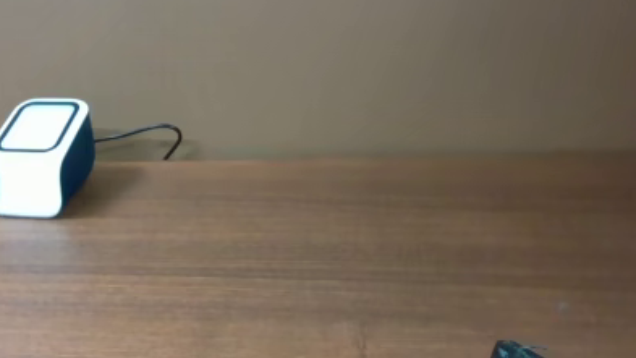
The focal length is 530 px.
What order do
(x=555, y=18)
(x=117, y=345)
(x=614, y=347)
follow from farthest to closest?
(x=555, y=18)
(x=614, y=347)
(x=117, y=345)

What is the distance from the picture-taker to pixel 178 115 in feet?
2.02

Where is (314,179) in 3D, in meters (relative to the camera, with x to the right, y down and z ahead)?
(-0.006, 0.000, 0.590)

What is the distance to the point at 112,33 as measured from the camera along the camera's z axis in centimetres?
56.4

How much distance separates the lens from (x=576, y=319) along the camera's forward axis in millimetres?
399

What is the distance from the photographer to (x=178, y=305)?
15.21 inches

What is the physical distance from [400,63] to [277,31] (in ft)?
0.47

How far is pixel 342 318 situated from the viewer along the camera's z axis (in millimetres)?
385

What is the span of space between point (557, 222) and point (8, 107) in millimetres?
610

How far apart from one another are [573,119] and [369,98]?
9.33 inches

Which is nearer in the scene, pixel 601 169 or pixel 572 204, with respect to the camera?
pixel 572 204

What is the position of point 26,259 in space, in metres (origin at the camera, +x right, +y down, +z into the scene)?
(-0.255, 0.072, 0.427)

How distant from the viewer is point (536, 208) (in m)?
0.54

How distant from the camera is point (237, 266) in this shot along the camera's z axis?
0.43 metres

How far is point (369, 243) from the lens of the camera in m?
0.47

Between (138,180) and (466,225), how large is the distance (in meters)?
0.35

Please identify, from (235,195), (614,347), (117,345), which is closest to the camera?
(117,345)

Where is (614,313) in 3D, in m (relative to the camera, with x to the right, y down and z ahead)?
(0.206, 0.095, 0.407)

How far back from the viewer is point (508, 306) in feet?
1.34

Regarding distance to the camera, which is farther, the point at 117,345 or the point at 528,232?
the point at 528,232

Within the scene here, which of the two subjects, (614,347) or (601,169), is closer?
(614,347)

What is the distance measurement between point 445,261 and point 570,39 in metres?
0.32

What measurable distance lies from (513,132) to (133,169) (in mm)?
451
